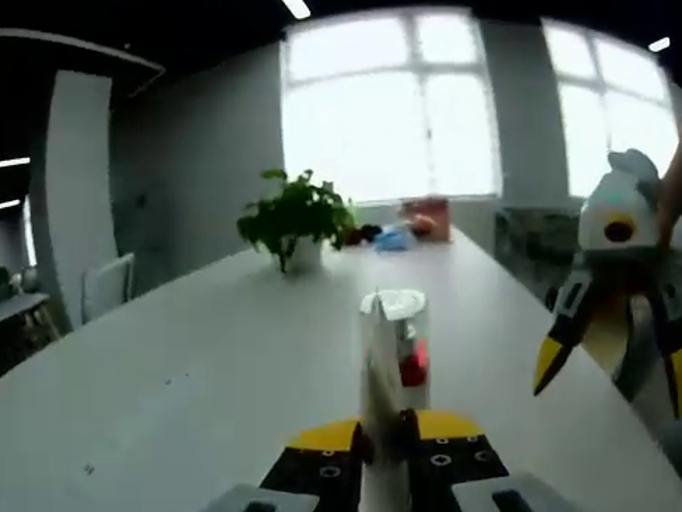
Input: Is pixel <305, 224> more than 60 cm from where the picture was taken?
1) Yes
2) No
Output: 1
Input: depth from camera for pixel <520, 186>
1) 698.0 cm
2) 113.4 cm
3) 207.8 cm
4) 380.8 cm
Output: 3
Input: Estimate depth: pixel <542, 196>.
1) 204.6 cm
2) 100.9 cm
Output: 1
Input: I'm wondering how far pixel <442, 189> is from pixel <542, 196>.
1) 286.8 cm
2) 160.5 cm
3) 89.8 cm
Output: 3
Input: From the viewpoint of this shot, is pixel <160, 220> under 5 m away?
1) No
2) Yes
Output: 2
